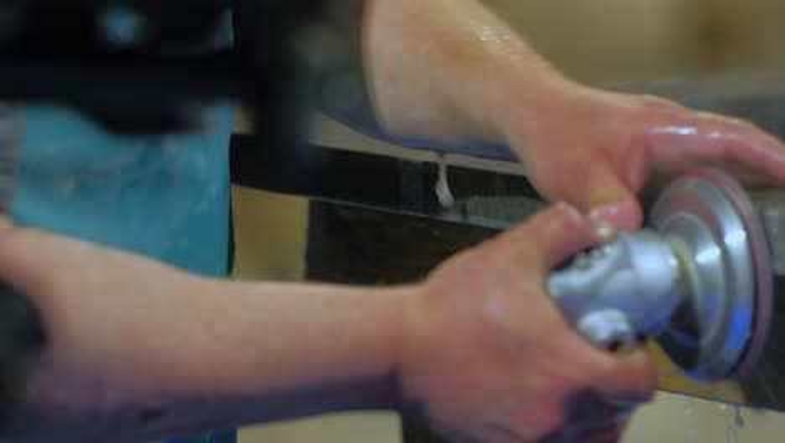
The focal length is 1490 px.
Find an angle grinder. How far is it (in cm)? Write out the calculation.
Position in the image: (680, 281)
Edges: (566, 316), (769, 252)
Apparent size = √((769 − 566)² + (316 − 252)²) = 213 px
Physical size ≈ 11.0 cm
Depth = focal length × physical size ÷ apparent size = 1490 × 11.0 ÷ 213 = 76.9 cm
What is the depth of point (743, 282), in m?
0.765
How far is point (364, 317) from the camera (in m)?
0.729
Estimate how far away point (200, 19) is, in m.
0.592
